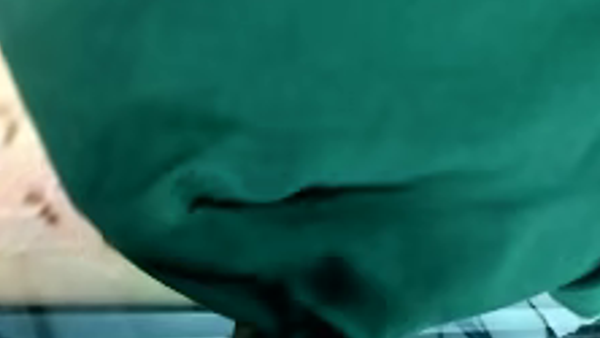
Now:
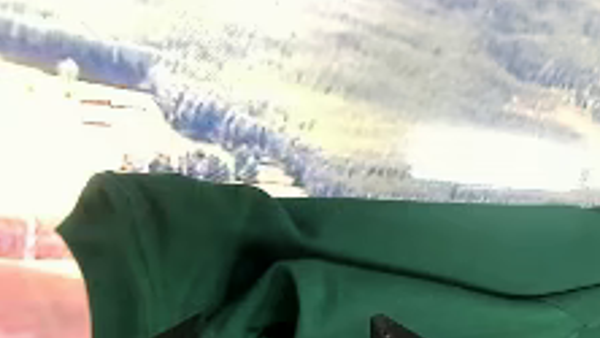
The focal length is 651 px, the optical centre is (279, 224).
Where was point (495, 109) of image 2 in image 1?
out of view
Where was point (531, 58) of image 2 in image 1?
out of view
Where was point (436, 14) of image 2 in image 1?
out of view
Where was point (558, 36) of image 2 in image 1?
out of view
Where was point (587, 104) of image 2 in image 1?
out of view
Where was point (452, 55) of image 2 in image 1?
out of view
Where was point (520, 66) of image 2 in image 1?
out of view
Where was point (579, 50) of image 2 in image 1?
out of view
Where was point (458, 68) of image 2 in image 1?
out of view
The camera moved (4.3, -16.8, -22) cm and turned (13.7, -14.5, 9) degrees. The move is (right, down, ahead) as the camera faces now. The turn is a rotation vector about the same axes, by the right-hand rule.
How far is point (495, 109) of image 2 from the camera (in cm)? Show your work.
In image 1: out of view, so can't triangulate
Depth ≈ 30.0 cm
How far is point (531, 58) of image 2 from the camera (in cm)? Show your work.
In image 1: out of view, so can't triangulate
Depth ≈ 29.8 cm
